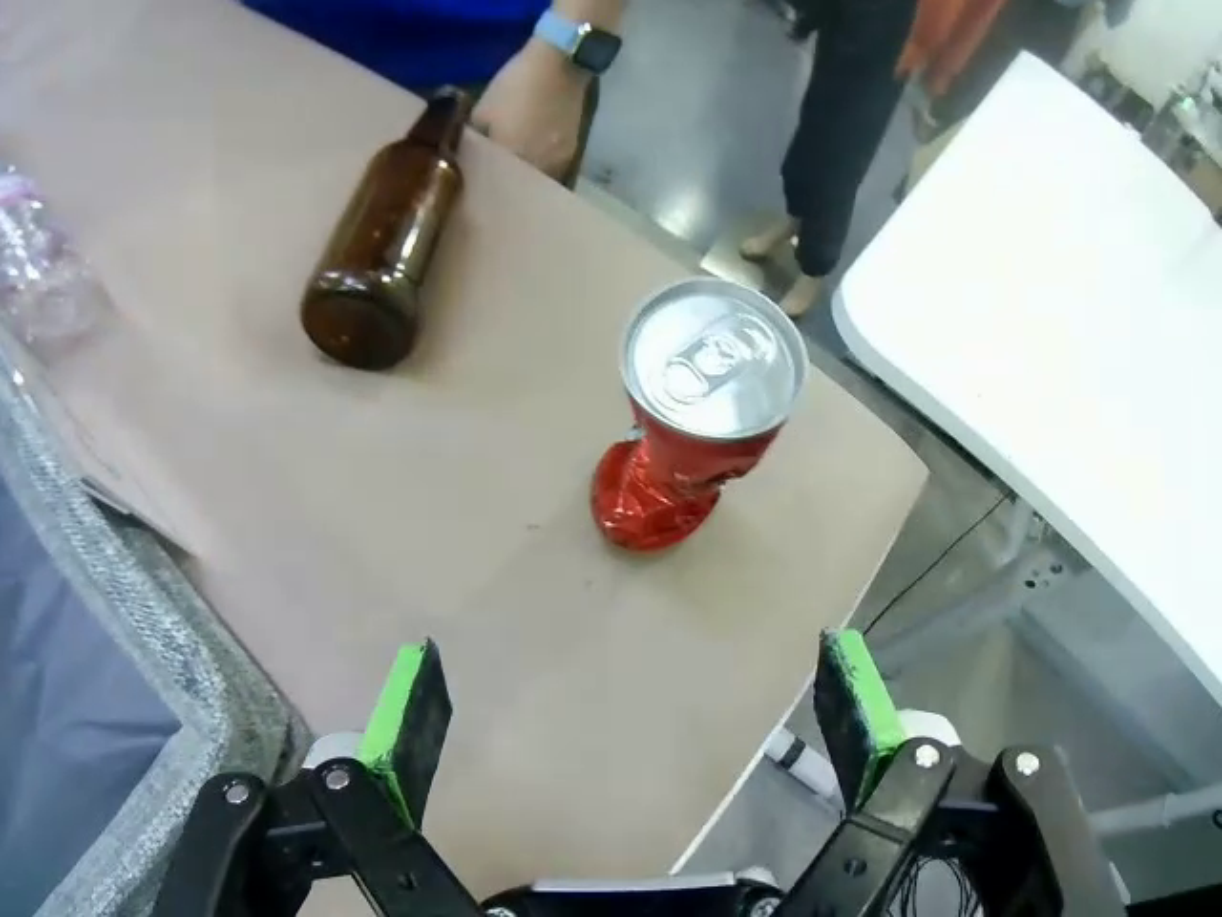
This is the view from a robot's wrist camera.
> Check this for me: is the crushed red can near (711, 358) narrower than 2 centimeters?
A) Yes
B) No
B
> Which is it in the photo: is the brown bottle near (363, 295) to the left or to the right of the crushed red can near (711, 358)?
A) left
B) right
A
